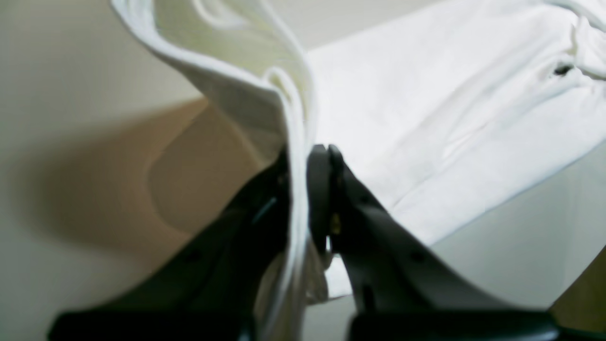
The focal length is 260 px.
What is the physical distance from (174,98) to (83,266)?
141 mm

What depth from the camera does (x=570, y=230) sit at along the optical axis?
0.825 feet

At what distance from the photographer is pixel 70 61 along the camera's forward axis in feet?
0.690

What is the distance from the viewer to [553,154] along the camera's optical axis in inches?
10.09

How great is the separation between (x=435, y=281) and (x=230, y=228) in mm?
53

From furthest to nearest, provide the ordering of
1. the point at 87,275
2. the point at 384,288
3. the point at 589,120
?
the point at 589,120
the point at 87,275
the point at 384,288

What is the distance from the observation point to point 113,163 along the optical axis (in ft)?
0.646

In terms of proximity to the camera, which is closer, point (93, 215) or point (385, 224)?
point (385, 224)

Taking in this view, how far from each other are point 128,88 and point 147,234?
0.396ft

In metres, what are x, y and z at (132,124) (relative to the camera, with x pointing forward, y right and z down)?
(0.205, -0.141, -0.039)

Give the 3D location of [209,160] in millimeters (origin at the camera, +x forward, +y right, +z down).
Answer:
(206, -79, -10)

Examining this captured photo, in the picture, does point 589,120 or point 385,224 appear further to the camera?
point 589,120

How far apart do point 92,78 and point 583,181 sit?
18.65 inches

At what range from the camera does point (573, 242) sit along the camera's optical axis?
25.0cm

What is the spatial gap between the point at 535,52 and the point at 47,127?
1.453ft

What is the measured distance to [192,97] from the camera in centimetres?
21.5

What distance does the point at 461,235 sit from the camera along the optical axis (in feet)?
0.798

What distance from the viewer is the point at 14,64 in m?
0.204

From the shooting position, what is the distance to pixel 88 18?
0.221 m

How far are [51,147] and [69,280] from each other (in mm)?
101

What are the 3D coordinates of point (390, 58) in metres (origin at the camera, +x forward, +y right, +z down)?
(0.246, 0.079, -0.110)

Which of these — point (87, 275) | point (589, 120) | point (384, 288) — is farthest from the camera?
point (589, 120)

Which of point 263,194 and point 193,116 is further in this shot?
point 193,116
